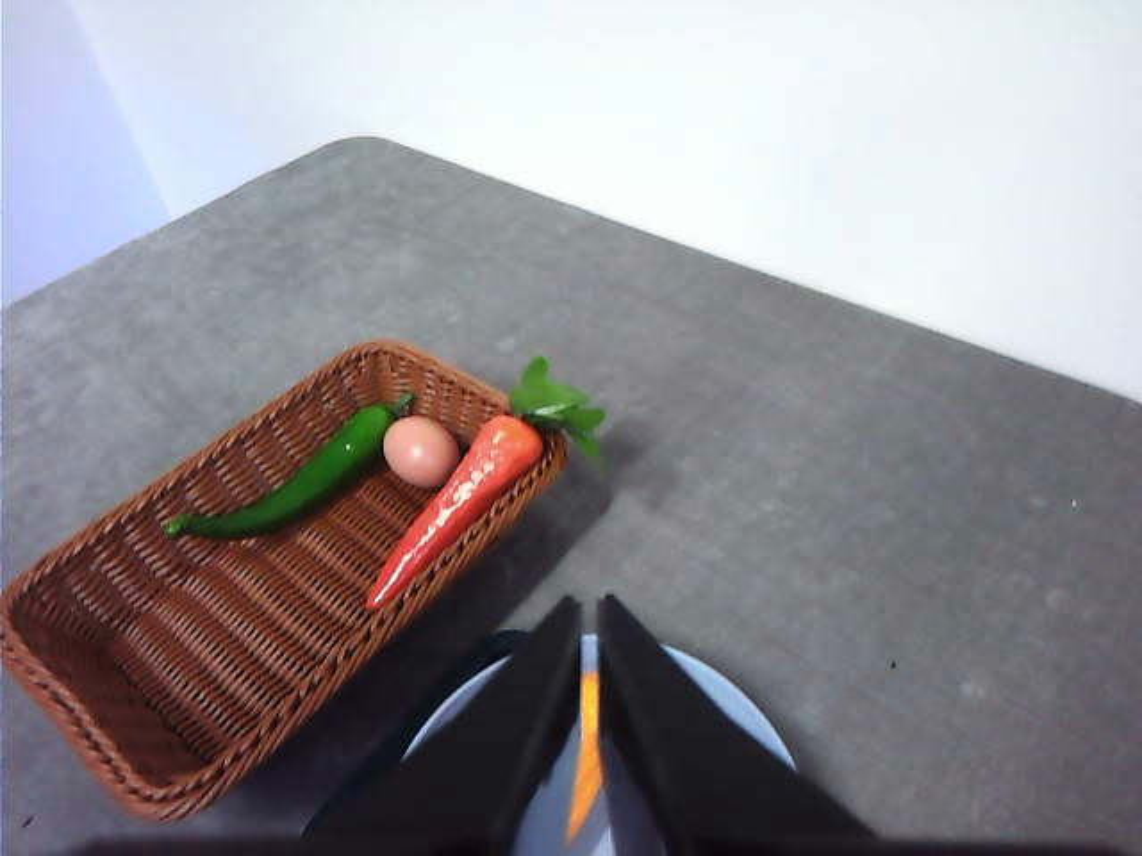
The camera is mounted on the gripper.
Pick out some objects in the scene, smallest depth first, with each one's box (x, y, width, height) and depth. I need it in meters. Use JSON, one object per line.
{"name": "brown wicker basket", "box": [0, 341, 566, 478], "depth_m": 0.456}
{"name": "orange carrot", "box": [368, 416, 174, 194], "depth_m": 0.466}
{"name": "red carrot", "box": [366, 358, 239, 252], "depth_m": 0.466}
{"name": "brown egg", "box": [384, 416, 76, 73], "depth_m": 0.515}
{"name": "green chili pepper", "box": [164, 394, 248, 145], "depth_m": 0.537}

